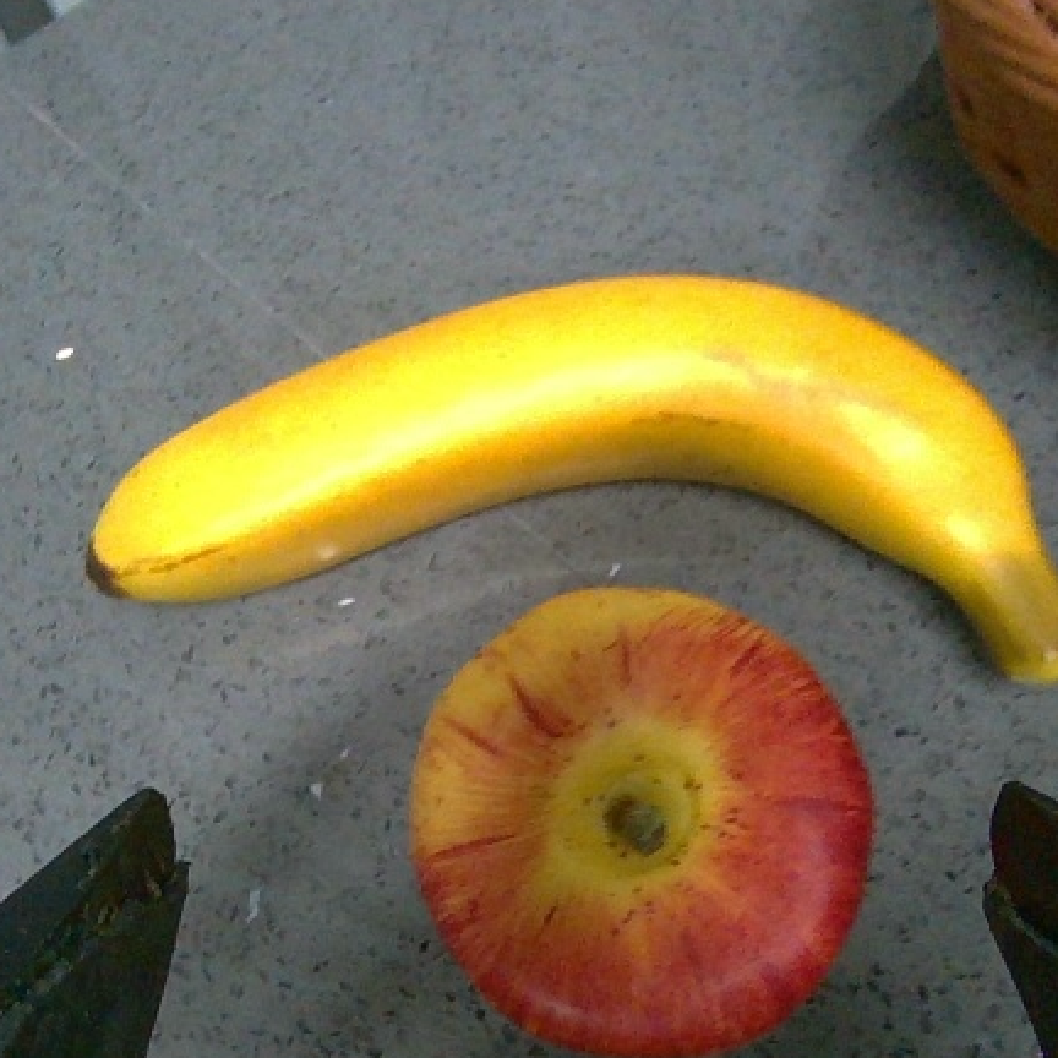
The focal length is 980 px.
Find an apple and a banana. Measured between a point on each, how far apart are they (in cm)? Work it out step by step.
Apple: pixel (640, 794), depth ~ 13.3 cm
Banana: pixel (755, 385), depth ~ 18.3 cm
Offset across the image ~ 7.3 cm
Depth offset = 18.3 - 13.3 = 5.0 cm
Total distance = sqrt(offset across the image**2 + depth offset**2) = sqrt(7.3**2 + 5.0**2) = 8.8 cm
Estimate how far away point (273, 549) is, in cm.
19.5
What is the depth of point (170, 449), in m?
0.196
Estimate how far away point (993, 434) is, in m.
0.177
